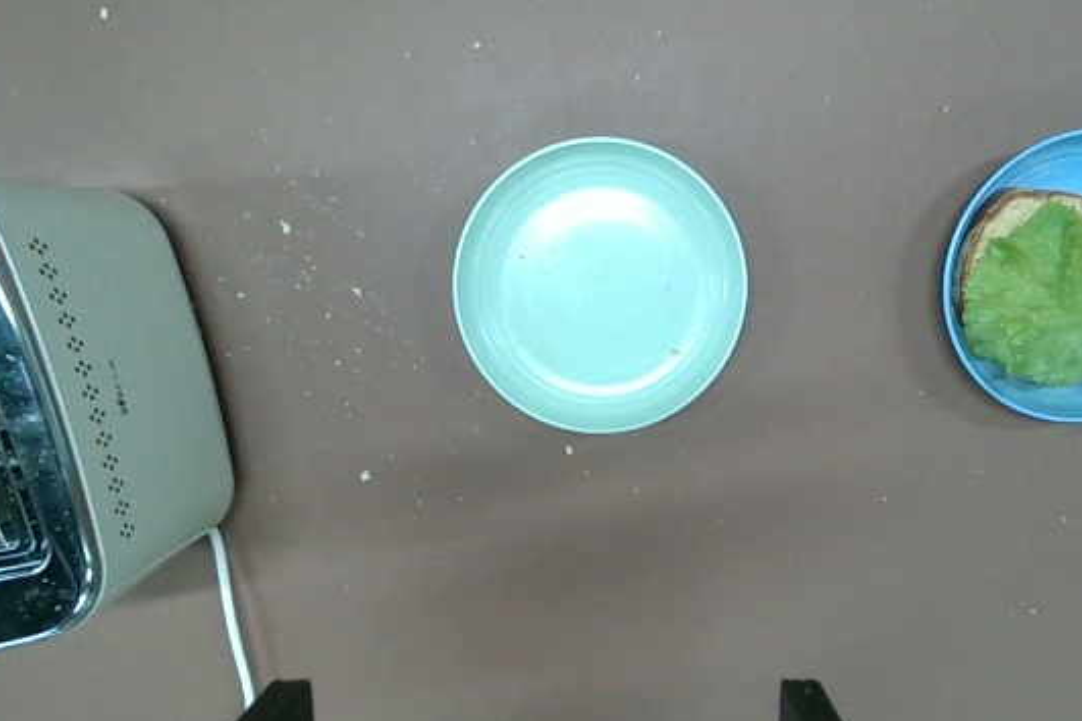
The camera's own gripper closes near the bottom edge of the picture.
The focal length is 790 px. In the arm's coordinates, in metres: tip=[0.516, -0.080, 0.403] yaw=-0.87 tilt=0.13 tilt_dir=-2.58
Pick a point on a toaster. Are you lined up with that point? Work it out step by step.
Toaster: at (84, 434)
Where the gripper would land: (595, 362)
Error right in the picture ≈ -0.262 m
Error up in the picture ≈ -0.005 m
Picture right, in the arm's axes = (cos(yaw), sin(yaw)) = (cos(-0.87), sin(-0.87)) = (0.645, -0.764)
Picture up, in the arm's axes = (-sin(yaw), cos(yaw)) = (0.764, 0.645)
Move = error right · picture right + error up · picture up = -0.262 · (0.645, -0.764) + (-0.005) · (0.764, 0.645) = (-0.173, 0.197) m
Goal = tip + move = (0.516, -0.080) + (-0.173, 0.197) = (0.343, 0.117) m
Distance to move = √((-0.173)² + 0.197²) = 0.262 m
Lined up (within 0.02 m)? 0.262 ≥ 0.02, so no
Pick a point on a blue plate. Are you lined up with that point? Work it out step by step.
Blue plate: at (600, 271)
Where the gripper would land: (595, 362)
Error right in the picture ≈ 0.005 m
Error up in the picture ≈ 0.063 m
Picture right, in the arm's axes = (cos(yaw), sin(yaw)) = (cos(-0.87), sin(-0.87)) = (0.645, -0.764)
Picture up, in the arm's axes = (-sin(yaw), cos(yaw)) = (0.764, 0.645)
Move = error right · picture right + error up · picture up = 0.005 · (0.645, -0.764) + 0.063 · (0.764, 0.645) = (0.051, 0.037) m
Goal = tip + move = (0.516, -0.080) + (0.051, 0.037) = (0.567, -0.043) m
Distance to move = √(0.051² + 0.037²) = 0.063 m
Lined up (within 0.02 m)? 0.063 ≥ 0.02, so no
